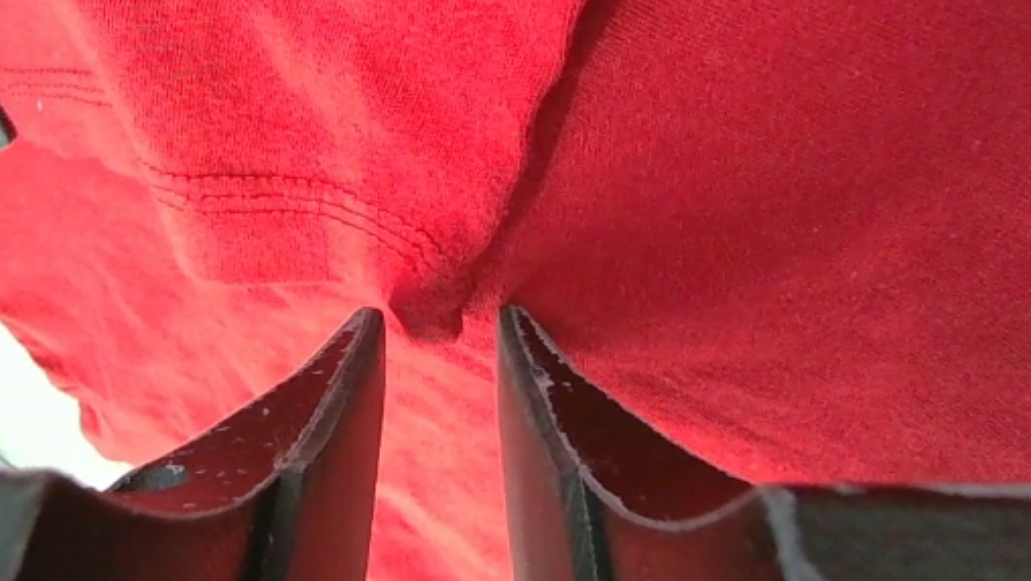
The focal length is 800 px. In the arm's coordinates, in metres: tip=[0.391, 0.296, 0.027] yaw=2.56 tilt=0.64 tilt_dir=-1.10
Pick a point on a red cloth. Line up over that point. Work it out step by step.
Red cloth: at (682, 37)
Going straight down, the gripper lands at: (440, 318)
Gap right in the image ≈ 0.036 m
Gap up in the image ≈ 0.062 m
Image right, in the arm's axes = (cos(yaw), sin(yaw)) = (cos(2.56), sin(2.56)) = (-0.836, 0.549)
Image up, in the arm's axes = (-sin(yaw), cos(yaw)) = (-0.549, -0.836)
Move = gap right × image right + gap up × image up = 0.036 × (-0.836, 0.549) + 0.062 × (-0.549, -0.836) = (-0.064, -0.032) m
New position = tip + move = (0.391, 0.296) + (-0.064, -0.032) = (0.327, 0.264) m
Length of the move = √((-0.064)² + (-0.032)²) = 0.072 m
Lined up before moving (within 0.02 m)? 0.072 ≥ 0.02, so no
